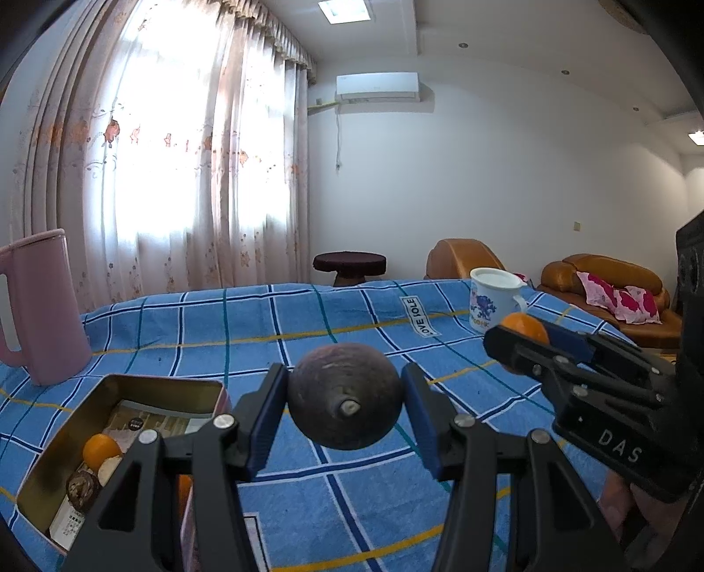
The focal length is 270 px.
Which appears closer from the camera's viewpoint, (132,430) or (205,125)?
(132,430)

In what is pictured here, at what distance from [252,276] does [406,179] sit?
1.641m

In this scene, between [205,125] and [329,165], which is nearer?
[205,125]

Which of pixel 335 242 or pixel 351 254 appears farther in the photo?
pixel 335 242

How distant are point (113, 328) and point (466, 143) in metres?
2.765

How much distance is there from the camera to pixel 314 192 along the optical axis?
2503 mm

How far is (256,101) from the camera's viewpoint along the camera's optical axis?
1.446 m

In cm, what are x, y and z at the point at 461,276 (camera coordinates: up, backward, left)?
(12.2, -125.9, -58.7)

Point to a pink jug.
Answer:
(35, 304)

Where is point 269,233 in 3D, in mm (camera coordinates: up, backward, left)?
(532, -2025, 591)

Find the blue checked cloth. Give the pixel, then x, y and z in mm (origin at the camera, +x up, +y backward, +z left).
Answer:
[352, 480], at (-134, -170, -6)

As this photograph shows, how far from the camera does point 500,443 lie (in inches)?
2.60

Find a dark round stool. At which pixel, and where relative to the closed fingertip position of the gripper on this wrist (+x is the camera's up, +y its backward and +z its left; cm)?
(350,264), offset (31.9, -195.1, -4.8)

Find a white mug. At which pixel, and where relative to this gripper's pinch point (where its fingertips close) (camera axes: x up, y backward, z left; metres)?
[495,304], offset (0.030, -0.259, -0.247)

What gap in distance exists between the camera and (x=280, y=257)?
6.966 ft

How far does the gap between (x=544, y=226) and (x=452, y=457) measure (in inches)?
113.69

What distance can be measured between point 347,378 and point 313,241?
8.622ft

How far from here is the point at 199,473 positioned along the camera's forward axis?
0.052 metres

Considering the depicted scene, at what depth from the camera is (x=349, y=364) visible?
0.102 m

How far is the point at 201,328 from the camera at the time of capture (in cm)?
37.1

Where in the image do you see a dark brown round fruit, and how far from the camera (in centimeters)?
(346, 394), 9.3 centimeters

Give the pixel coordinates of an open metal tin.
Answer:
(57, 467)

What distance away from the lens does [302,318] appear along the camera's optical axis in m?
0.412
